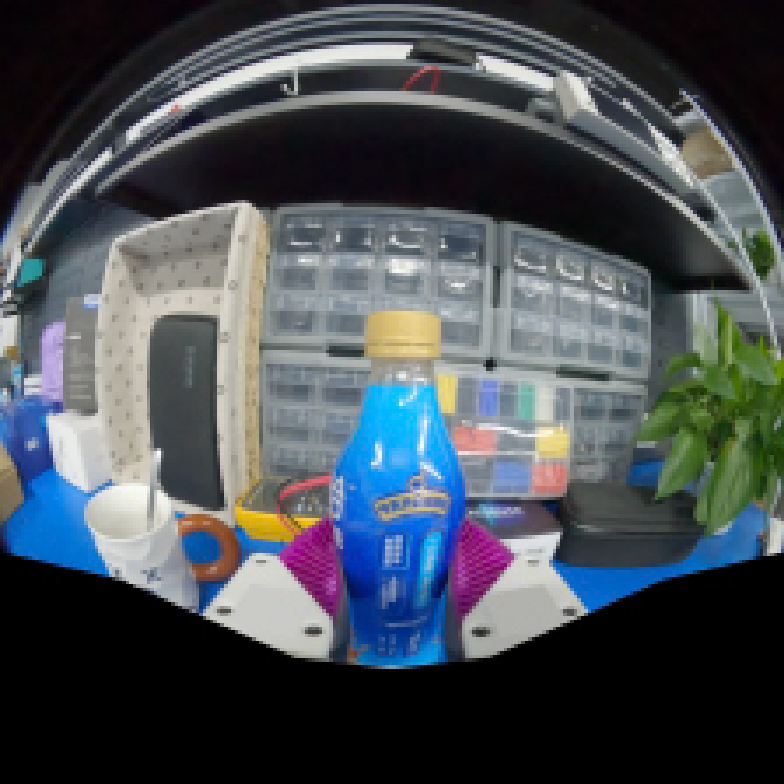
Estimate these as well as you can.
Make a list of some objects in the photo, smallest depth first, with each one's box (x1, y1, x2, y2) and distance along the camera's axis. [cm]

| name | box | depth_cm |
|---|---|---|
| black speaker | [150, 315, 224, 511] | 25.5 |
| yellow multimeter | [234, 476, 329, 542] | 27.7 |
| clear plastic organizer box | [262, 350, 574, 497] | 30.9 |
| beige fabric storage box | [94, 203, 270, 525] | 31.7 |
| clear plastic organizer box | [262, 203, 497, 360] | 33.7 |
| clear plastic organizer box | [494, 220, 651, 382] | 34.6 |
| gray plastic drawer organizer | [262, 350, 371, 476] | 36.1 |
| clear plastic organizer box | [570, 382, 648, 483] | 36.6 |

